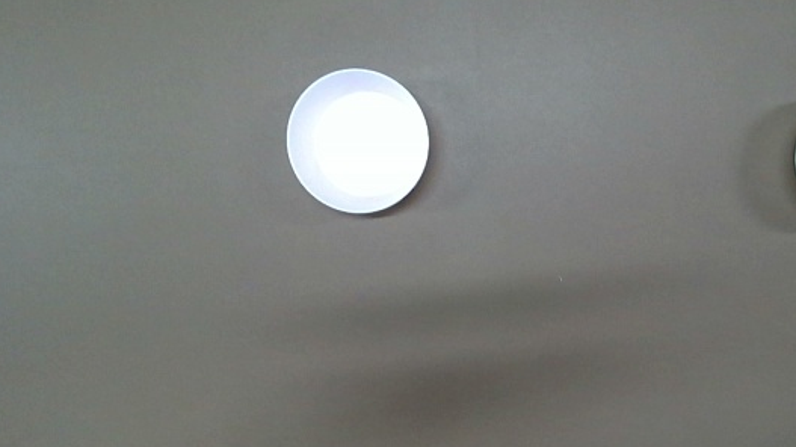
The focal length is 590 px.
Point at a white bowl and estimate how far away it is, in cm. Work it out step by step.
Pixel: (357, 126)
Opposite edges: (306, 89), (408, 191)
Apparent span = √((408 − 306)² + (191 − 89)²) = 144 px
Actual span ≈ 12.7 cm
Depth = focal length × actual span ÷ apparent span = 590 × 12.7 ÷ 144 = 52.0 cm
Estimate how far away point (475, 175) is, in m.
0.541
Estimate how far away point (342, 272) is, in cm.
55.6
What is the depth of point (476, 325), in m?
0.564
